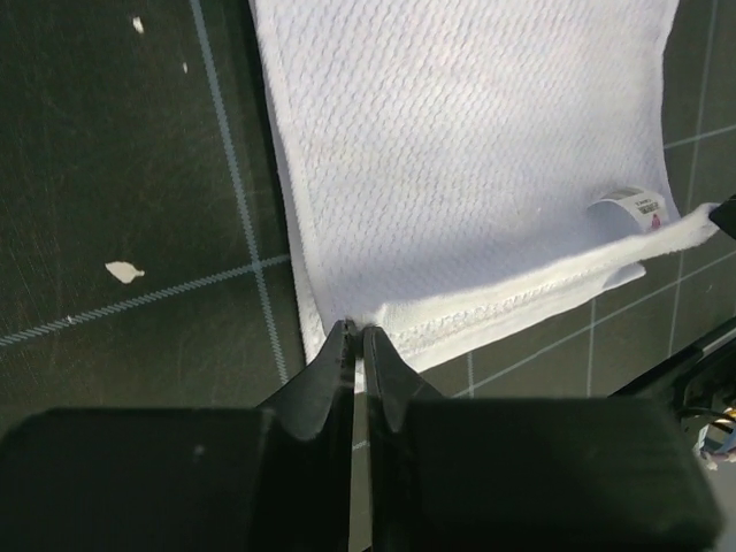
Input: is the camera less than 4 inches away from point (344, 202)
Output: no
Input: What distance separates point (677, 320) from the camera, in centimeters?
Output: 36.8 centimeters
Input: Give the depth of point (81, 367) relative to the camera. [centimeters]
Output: 15.9 centimeters
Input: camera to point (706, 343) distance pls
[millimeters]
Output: 404 millimeters
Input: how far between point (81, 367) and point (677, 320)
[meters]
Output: 0.413 meters
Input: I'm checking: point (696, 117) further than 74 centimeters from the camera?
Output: no
